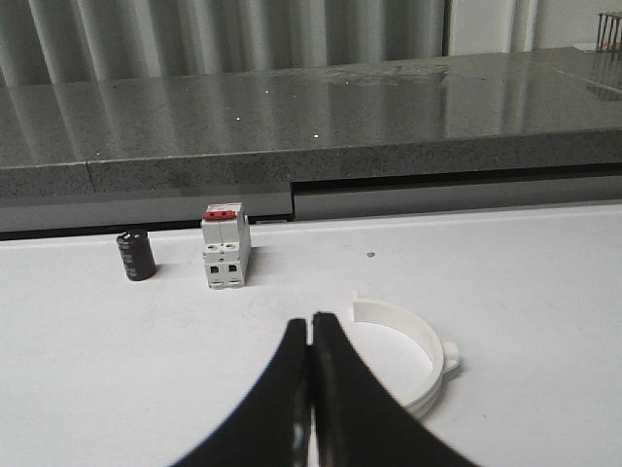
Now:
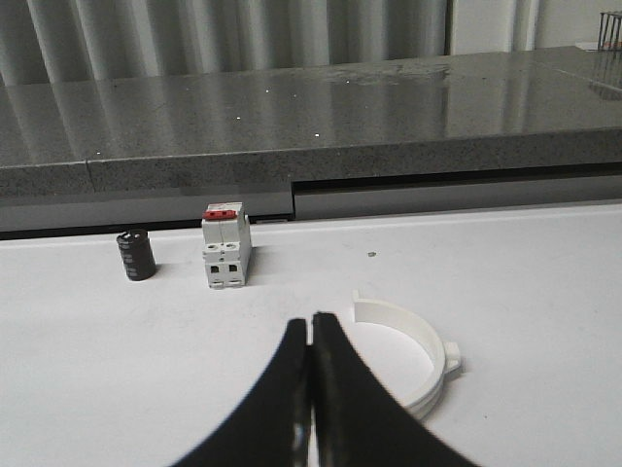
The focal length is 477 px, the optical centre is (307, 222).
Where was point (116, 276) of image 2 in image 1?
[116, 277]
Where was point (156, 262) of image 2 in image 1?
[156, 262]
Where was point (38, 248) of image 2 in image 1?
[38, 249]
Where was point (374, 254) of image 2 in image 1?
[373, 254]
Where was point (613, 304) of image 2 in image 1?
[611, 303]
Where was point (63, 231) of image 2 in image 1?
[63, 231]
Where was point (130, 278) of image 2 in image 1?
[130, 278]
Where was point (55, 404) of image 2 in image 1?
[56, 403]
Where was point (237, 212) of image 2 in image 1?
[237, 212]
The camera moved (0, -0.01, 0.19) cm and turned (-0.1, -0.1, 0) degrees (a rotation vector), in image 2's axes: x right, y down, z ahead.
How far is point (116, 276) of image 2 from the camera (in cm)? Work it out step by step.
Match in image 1: (116, 277)
Lens distortion: small
With the camera's turn undone = (116, 277) rotated by (0.1, 0.1, 0) degrees = (117, 276)
Disparity in x = 117 - 116 = 1 px, too small to triangulate
Depth ~ 50.6 cm
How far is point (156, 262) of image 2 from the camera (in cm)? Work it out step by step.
Match in image 1: (156, 262)
Lens distortion: small
With the camera's turn undone = (156, 262) rotated by (0.1, 0.1, 0) degrees = (157, 261)
Disparity in x = 157 - 156 = 1 px, too small to triangulate
Depth ~ 52.7 cm
